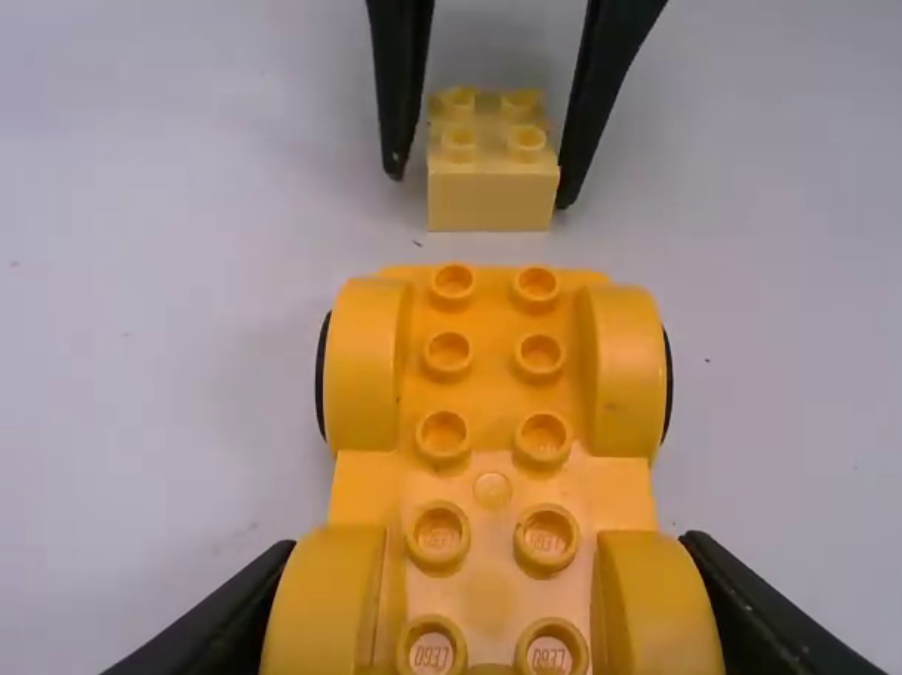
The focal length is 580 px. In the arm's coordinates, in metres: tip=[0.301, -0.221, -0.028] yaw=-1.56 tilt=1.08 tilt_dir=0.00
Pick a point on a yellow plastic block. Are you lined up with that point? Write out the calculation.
Yellow plastic block: at (492, 159)
Where the gripper would land if lowered straight down: (489, 570)
Gap right in the image ≈ 0.000 m
Gap up in the image ≈ 0.093 m
Image right, in the arm's axes = (cos(yaw), sin(yaw)) = (cos(-1.56), sin(-1.56)) = (0.011, -1.000)
Image up, in the arm's axes = (-sin(yaw), cos(yaw)) = (1.000, 0.011)
Move = gap right × image right + gap up × image up = 0.000 × (0.011, -1.000) + 0.093 × (1.000, 0.011) = (0.093, 0.001) m
New position = tip + move = (0.301, -0.221) + (0.093, 0.001) = (0.394, -0.220) m
Length of the move = √(0.093² + 0.001²) = 0.093 m
Lined up (within 0.02 m)? 0.093 ≥ 0.02, so no
